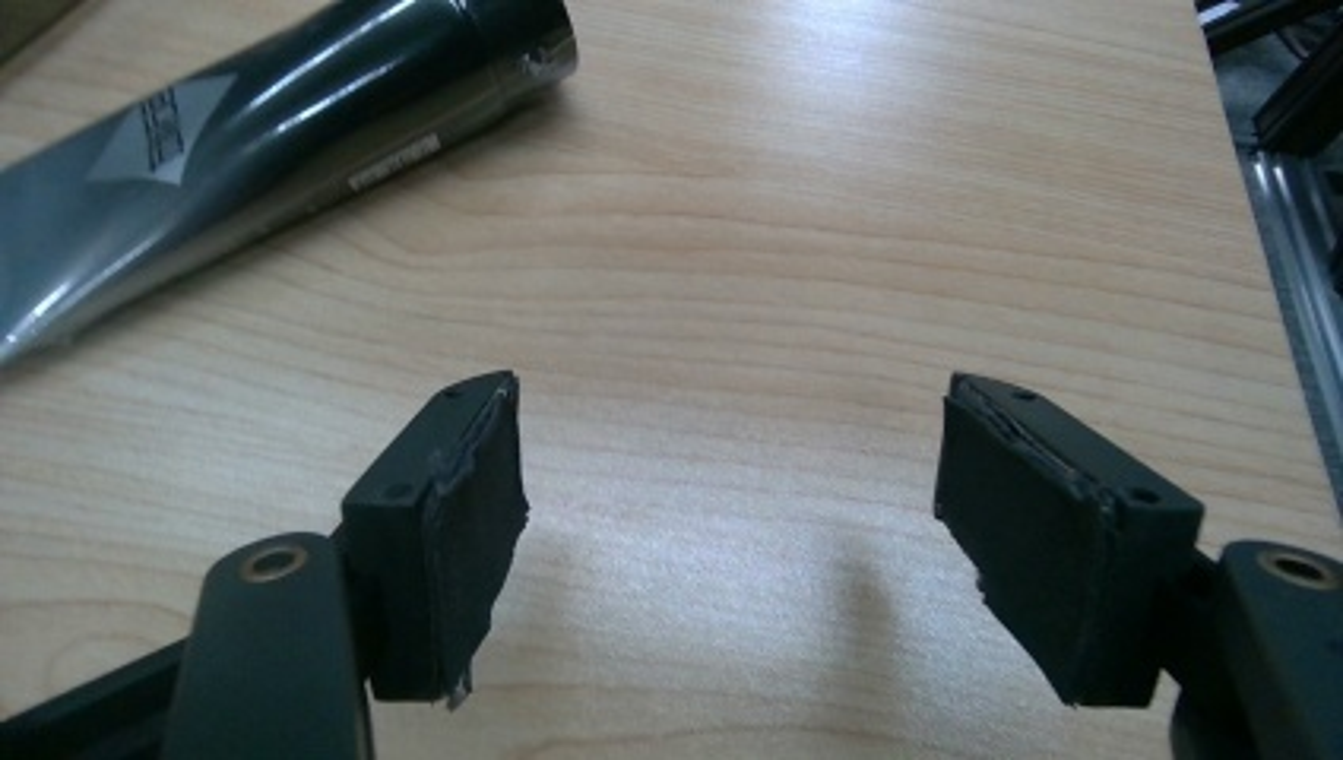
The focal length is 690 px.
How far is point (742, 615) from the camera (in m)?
0.119
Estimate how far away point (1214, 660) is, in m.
0.059
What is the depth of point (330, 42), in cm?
14.9
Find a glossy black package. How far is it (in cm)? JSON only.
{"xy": [286, 128], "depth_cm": 14.6}
